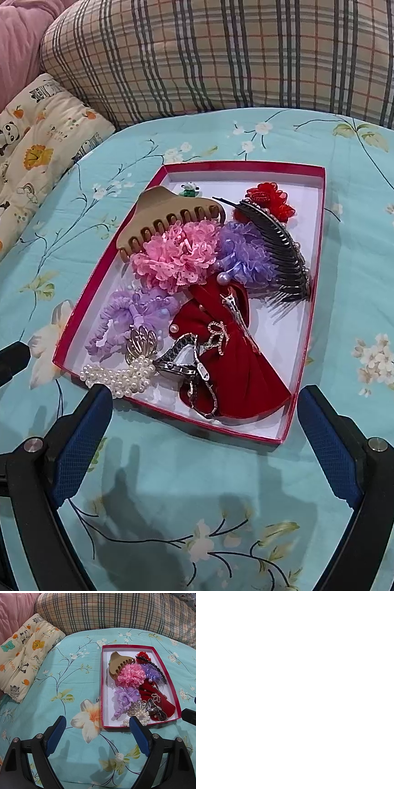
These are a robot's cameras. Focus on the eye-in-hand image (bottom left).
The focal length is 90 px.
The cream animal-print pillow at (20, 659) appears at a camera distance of 0.27 m.
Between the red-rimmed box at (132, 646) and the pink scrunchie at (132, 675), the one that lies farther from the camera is the red-rimmed box.
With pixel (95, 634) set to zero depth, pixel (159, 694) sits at -0.18 m.
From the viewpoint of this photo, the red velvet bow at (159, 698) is 0.20 m away.
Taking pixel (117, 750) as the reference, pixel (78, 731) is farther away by 0.04 m.
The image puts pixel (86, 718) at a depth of 0.21 m.
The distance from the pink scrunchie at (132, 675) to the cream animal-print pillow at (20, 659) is 0.42 m.
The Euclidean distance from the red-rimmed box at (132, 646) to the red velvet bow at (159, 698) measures 0.22 m.
